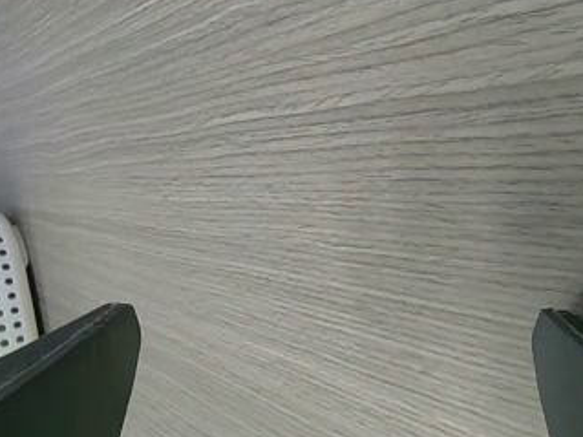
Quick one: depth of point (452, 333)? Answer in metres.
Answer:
0.174 metres
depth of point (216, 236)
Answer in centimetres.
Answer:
27.8 centimetres
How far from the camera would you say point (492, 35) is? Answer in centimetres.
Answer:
15.1 centimetres
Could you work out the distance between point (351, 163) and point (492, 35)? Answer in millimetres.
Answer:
59 millimetres
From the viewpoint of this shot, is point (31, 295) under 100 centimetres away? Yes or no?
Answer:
Yes
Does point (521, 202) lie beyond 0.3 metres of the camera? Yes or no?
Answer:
No
